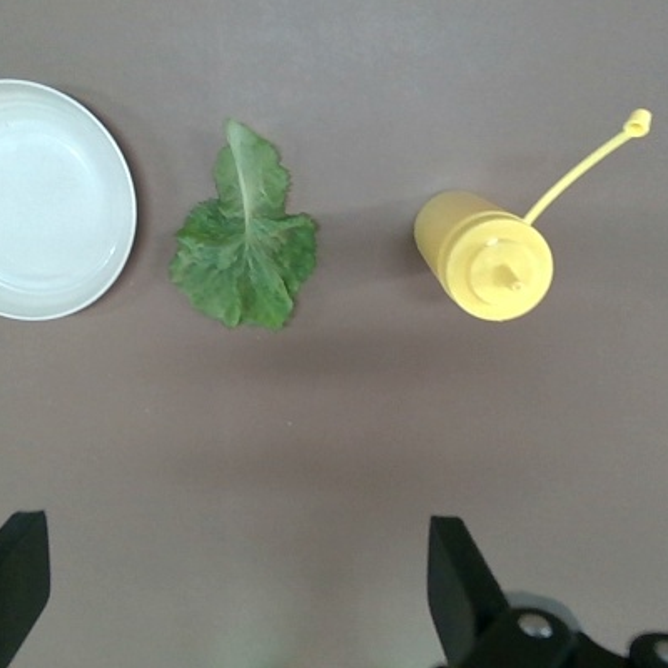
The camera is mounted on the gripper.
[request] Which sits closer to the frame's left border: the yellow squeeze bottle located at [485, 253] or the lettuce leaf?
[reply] the lettuce leaf
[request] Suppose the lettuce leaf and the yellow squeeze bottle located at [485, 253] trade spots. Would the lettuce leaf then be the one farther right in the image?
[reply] yes
